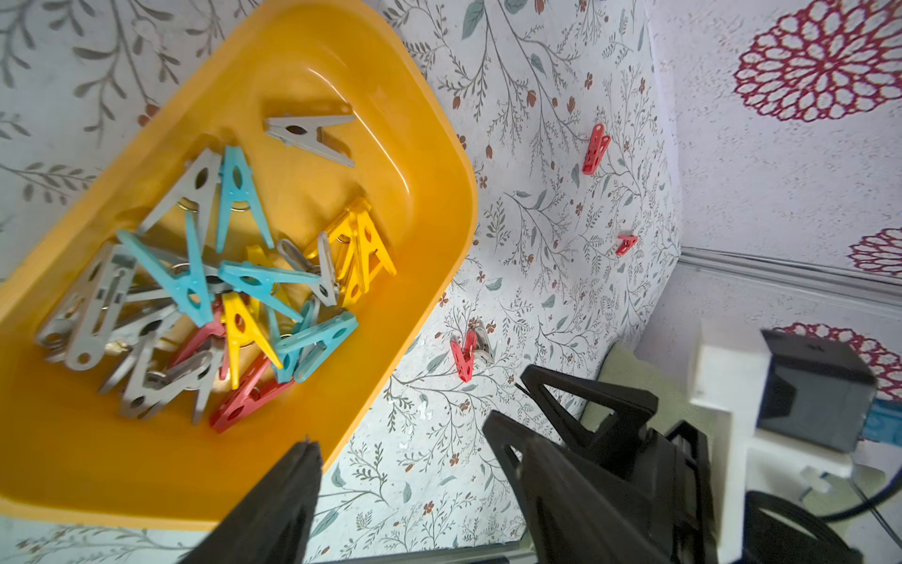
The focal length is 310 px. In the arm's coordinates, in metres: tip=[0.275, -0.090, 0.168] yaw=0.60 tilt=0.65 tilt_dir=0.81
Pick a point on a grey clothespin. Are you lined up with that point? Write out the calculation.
Grey clothespin: pixel (299, 132)
Spot straight below the gripper: (288, 292)
Gap right in the image ≈ 0.018 m
Gap up in the image ≈ 0.095 m
Image right, in the arm's axes = (cos(yaw), sin(yaw)) = (cos(0.60), sin(0.60)) = (0.825, 0.565)
Image up, in the arm's axes = (-sin(yaw), cos(yaw)) = (-0.565, 0.825)
Move = gap right × image right + gap up × image up = 0.018 × (0.825, 0.565) + 0.095 × (-0.565, 0.825) = (-0.039, 0.089) m
Goal = tip + move = (0.275, -0.090) + (-0.039, 0.089) = (0.236, -0.001) m
Length of the move = √((-0.039)² + 0.089²) = 0.097 m
Lined up (within 0.02 m)? 0.097 ≥ 0.02, so no
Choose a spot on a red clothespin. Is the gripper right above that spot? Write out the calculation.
Red clothespin: pixel (599, 142)
Spot straight below the gripper: (288, 292)
Gap right in the image ≈ 0.393 m
Gap up in the image ≈ 0.100 m
Image right, in the arm's axes = (cos(yaw), sin(yaw)) = (cos(0.60), sin(0.60)) = (0.825, 0.565)
Image up, in the arm's axes = (-sin(yaw), cos(yaw)) = (-0.565, 0.825)
Move = gap right × image right + gap up × image up = 0.393 × (0.825, 0.565) + 0.100 × (-0.565, 0.825) = (0.268, 0.305) m
Goal = tip + move = (0.275, -0.090) + (0.268, 0.305) = (0.543, 0.215) m
Length of the move = √(0.268² + 0.305²) = 0.406 m
Lined up (within 0.02 m)? 0.406 ≥ 0.02, so no
